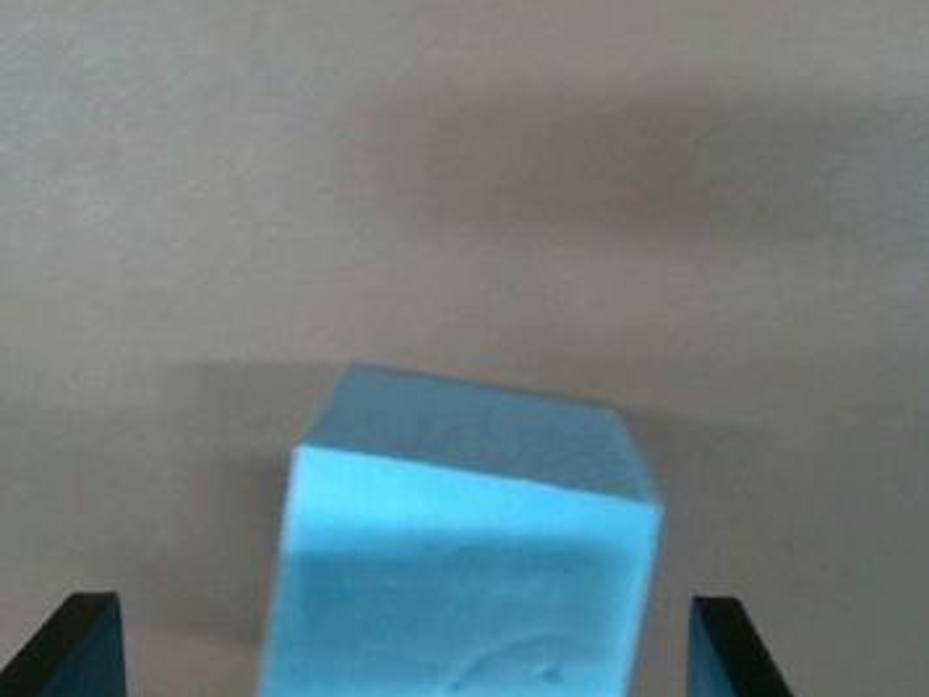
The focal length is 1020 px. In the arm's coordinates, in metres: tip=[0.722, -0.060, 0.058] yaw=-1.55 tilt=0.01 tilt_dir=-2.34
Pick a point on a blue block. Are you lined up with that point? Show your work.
Blue block: at (468, 544)
Spot straight below the gripper: (405, 649)
Error right in the image ≈ 0.011 m
Error up in the image ≈ 0.019 m
Image right, in the arm's axes = (cos(yaw), sin(yaw)) = (cos(-1.55), sin(-1.55)) = (0.021, -1.000)
Image up, in the arm's axes = (-sin(yaw), cos(yaw)) = (1.000, 0.021)
Move = error right · image right + error up · image up = 0.011 · (0.021, -1.000) + 0.019 · (1.000, 0.021) = (0.019, -0.011) m
Goal = tip + move = (0.722, -0.060) + (0.019, -0.011) = (0.741, -0.071) m
Length of the move = √(0.019² + (-0.011)²) = 0.022 m
Lined up (within 0.02 m)? 0.022 ≥ 0.02, so no
